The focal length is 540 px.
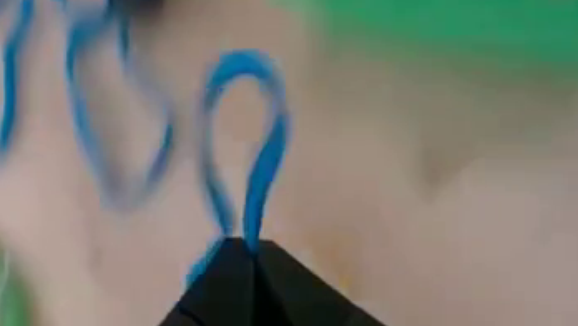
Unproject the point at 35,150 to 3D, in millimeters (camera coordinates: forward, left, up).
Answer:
(202, 100, 5)

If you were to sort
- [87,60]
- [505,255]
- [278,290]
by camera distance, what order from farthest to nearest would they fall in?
[87,60] → [505,255] → [278,290]

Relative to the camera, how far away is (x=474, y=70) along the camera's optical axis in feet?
0.643

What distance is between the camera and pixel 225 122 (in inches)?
7.82

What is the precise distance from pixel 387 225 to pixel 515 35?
7.7 centimetres

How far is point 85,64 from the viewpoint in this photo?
20.6cm

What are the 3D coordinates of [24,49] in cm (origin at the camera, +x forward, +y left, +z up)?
(20.9, 10.9, 4.7)

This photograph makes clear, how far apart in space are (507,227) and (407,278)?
0.117 feet

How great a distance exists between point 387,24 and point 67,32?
0.408 feet

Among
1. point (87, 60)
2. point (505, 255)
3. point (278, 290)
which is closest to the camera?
point (278, 290)

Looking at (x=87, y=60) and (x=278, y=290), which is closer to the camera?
(x=278, y=290)

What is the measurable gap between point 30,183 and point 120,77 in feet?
0.180

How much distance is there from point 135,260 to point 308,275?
12.1cm

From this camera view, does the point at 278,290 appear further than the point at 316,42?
No

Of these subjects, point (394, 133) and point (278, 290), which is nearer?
point (278, 290)

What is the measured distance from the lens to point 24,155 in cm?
20.1

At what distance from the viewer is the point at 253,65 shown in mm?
201

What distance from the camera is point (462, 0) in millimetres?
200

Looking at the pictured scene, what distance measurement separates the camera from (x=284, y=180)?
194mm

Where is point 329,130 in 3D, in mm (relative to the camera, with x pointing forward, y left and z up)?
(195, -13, 11)

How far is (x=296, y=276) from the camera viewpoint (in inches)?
3.41

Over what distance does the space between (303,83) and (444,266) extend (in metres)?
0.078

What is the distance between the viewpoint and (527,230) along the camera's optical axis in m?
0.186
